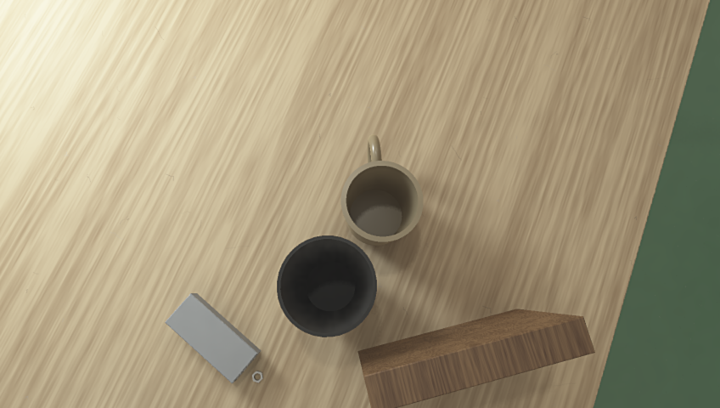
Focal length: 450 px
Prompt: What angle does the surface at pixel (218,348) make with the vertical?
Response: 90°

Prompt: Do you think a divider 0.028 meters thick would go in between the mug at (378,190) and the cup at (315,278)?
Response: no

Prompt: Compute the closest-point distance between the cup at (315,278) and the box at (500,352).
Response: 0.030 meters

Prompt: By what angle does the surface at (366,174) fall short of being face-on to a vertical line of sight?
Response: 87°

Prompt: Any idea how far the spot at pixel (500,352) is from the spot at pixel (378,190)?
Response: 0.214 meters

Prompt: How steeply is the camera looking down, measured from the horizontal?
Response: 79°

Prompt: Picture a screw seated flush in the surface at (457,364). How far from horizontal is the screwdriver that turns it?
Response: 90°

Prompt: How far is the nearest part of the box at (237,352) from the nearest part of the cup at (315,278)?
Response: 0.063 meters

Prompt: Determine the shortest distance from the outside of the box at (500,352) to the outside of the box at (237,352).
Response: 0.097 meters

